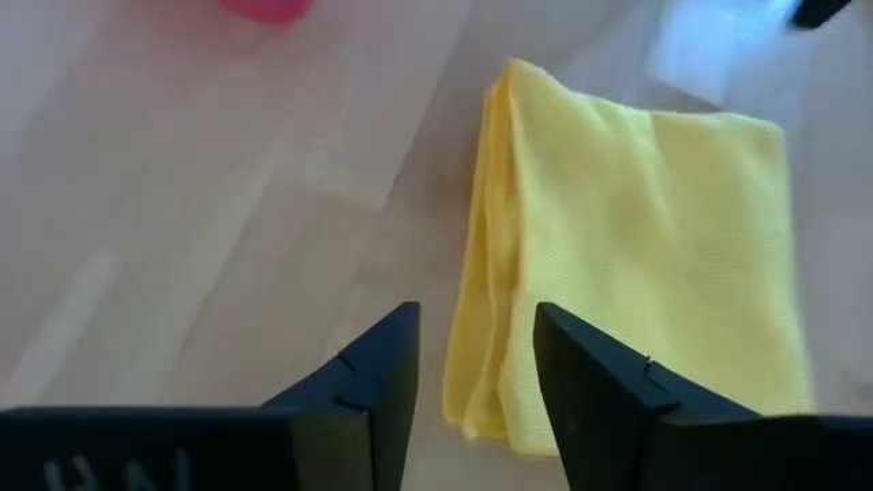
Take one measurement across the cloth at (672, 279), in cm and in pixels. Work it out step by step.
Real size: about 14.1 cm
Opposite edges: (466, 248), (795, 298)
Apparent size = sqrt((795 - 466)^2 + (298 - 248)^2) = 333 px
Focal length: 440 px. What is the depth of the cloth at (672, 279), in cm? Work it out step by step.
Distance = focal length * real size / apparent size = 440 * 14.1 / 333 = 18.6 cm
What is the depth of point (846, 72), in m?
0.249
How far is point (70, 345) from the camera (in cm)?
15.1
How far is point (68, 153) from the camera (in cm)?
16.9
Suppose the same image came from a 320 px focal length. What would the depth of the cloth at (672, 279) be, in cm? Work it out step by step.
Distance = focal length * real size / apparent size = 320 * 14.1 / 333 = 13.5 cm
